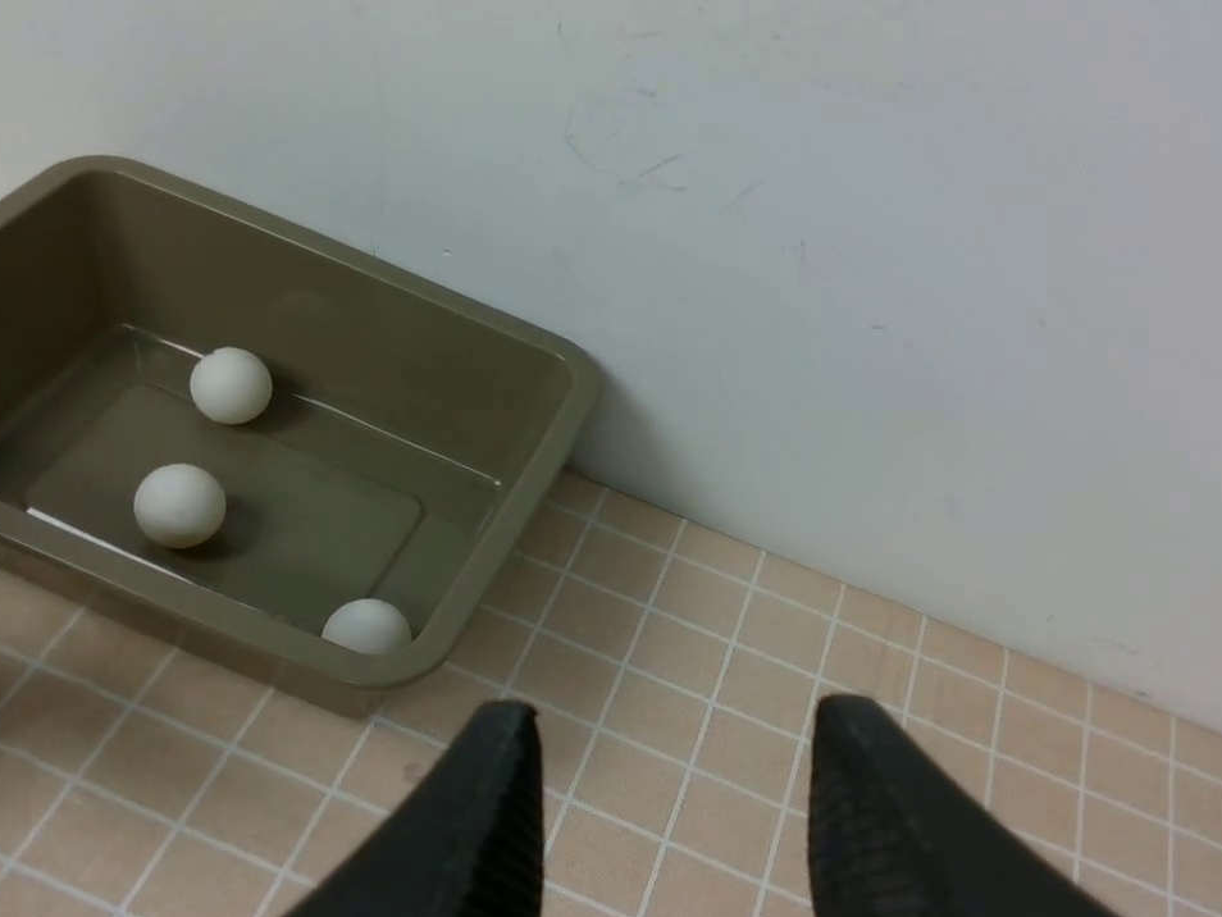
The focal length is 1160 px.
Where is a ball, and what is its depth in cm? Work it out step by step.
Location: (181, 503)
Opposite edges: (156, 471), (202, 541)
Size in pixels = sqrt((202 - 156)^2 + (541 - 471)^2) = 84 px
Actual size: about 3.9 cm
Distance from the camera = focal length * actual size / size in pixels = 1160 * 3.9 / 84 = 53.9 cm
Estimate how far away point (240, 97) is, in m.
0.568
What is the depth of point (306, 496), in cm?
61.0
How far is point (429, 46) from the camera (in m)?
0.517
